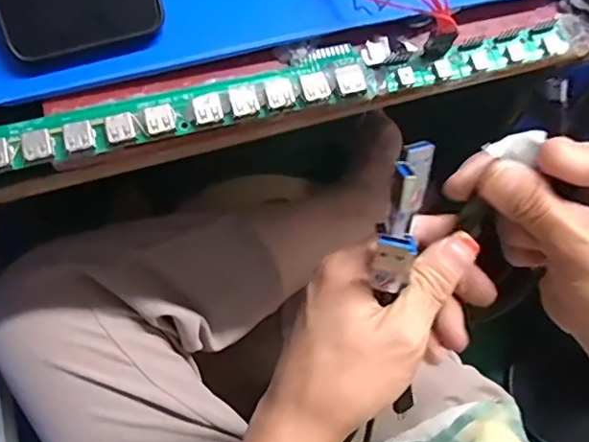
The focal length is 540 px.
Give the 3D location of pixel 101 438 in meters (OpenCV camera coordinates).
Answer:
(-0.133, 0.150, 0.355)

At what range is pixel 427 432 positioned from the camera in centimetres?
43.0

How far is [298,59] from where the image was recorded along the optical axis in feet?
0.922

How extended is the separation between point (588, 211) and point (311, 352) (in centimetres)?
12.6

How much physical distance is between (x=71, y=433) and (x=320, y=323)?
0.771 feet

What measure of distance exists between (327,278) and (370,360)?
1.46 inches

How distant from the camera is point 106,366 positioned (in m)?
0.360

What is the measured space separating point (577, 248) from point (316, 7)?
16.9cm

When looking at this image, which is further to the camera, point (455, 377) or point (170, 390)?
point (455, 377)

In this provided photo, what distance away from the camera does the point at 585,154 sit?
22.8 cm

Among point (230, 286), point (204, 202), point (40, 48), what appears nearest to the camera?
point (40, 48)

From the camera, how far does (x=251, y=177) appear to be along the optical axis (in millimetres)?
587

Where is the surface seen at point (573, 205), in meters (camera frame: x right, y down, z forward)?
(0.113, -0.006, 0.233)

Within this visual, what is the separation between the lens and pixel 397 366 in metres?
0.214

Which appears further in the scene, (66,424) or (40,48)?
(66,424)

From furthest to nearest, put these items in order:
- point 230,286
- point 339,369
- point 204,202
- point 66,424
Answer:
point 204,202
point 230,286
point 66,424
point 339,369

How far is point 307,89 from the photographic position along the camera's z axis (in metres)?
0.269

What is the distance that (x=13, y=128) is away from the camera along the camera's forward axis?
252 millimetres

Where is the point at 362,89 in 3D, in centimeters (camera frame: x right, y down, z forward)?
(3.2, -6.4, 27.2)

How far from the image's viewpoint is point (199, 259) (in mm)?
426

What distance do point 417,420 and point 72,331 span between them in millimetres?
279

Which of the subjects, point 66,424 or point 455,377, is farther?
point 455,377

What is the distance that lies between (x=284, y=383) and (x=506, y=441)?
0.948ft
